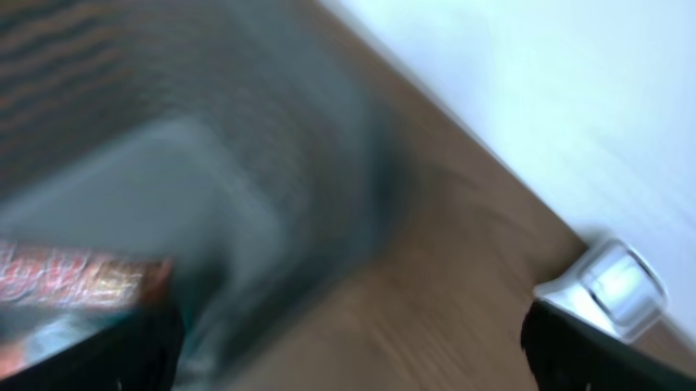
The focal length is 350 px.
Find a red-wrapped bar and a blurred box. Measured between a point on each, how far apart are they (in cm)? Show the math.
Red-wrapped bar: at (75, 276), depth ≈ 33.8 cm
Blurred box: at (611, 285), depth ≈ 45.8 cm
Offset in the image plane ≈ 61.0 cm
Depth offset = 45.8 − 33.8 = 12.0 cm
Distance = √(offset in the image plane² + depth offset²) = √(61.0² + 12.0²) = 62.2 cm
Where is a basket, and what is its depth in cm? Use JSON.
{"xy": [207, 186], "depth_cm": 43.3}
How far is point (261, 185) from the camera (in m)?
0.458
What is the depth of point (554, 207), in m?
0.548
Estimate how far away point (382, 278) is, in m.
0.462
